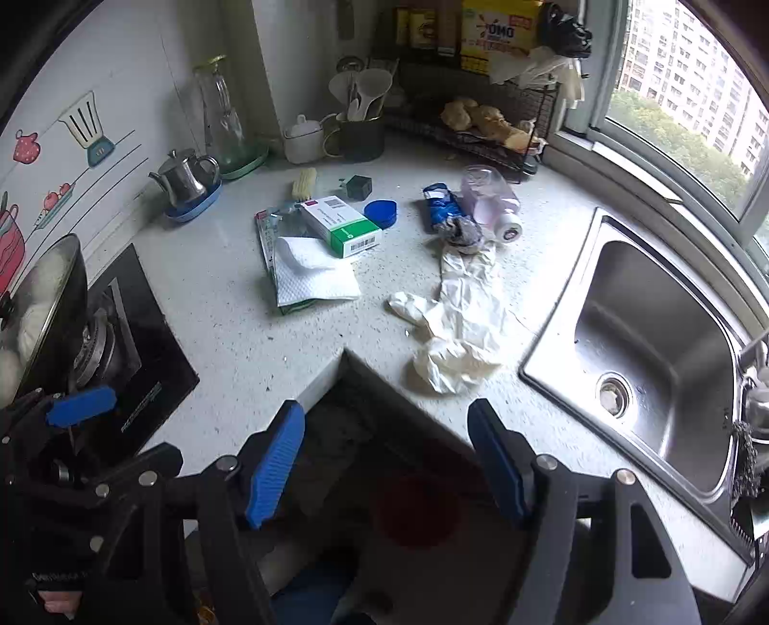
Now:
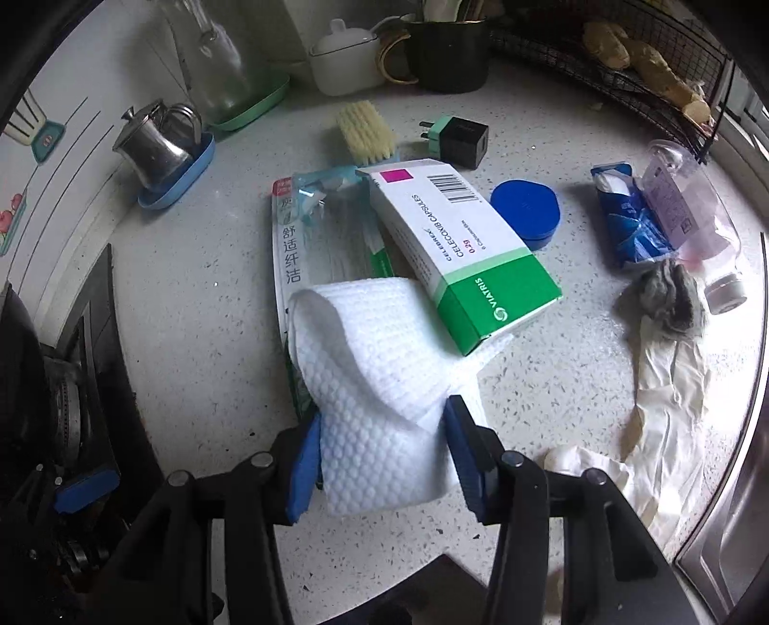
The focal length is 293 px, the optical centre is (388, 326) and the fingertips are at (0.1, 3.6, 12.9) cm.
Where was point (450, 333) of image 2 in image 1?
[335, 251]
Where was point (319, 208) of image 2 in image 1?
[283, 221]
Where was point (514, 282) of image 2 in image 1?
[357, 227]
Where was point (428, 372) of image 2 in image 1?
[323, 260]
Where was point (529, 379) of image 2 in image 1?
[379, 272]
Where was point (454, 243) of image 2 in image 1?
[333, 220]
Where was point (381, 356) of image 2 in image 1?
[302, 255]
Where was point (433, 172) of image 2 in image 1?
[327, 199]
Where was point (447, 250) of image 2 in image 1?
[330, 222]
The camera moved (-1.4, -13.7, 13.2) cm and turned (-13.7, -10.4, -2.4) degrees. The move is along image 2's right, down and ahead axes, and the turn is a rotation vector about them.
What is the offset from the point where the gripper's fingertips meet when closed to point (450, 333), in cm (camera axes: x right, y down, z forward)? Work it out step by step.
In image 1: (335, 251)
Lens distortion: small
With the camera's turn undone = (335, 251) rotated by (13.7, 10.4, 2.4) degrees = (391, 170)
Disparity in y = 170 - 333 = -163 px
Pixels from centre = 170 - 326 = -156 px
Depth = (focal length * move down - pixels from centre * move ahead) / disparity = (293 * (-13.7) - (-156) * 13.2) / (-163) = (-4014.1 - (-2059.2)) / (-163) = -1954.9 / (-163) = 12.0 cm
Right of the camera = (x - centre x) * depth / focal length = (450 - 388) * 12.0 / 293 = 2.5 cm
Down from the camera = (y - centre y) * depth / focal length = (333 - 326) * 12.0 / 293 = 0.3 cm
From the fingertips = (right, down, depth) - fingertips = (2.5, 0.3, 12.0) - (0.1, 3.6, 12.9) = (2.4, -3.3, -0.9) cm
Is that point where the fingertips would close? no
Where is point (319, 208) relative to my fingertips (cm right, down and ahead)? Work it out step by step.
In image 1: (283, 221)
Lens distortion: too large to triangulate
Depth by eye ≈ 19.2 cm
Right of the camera ≈ -4.9 cm
Down from the camera ≈ -8.3 cm
From the fingertips = (right, down, depth) - fingertips = (-4.9, -8.3, 19.2) - (0.1, 3.6, 12.9) = (-5.0, -11.9, 6.3) cm
Is that point where the fingertips would close? no
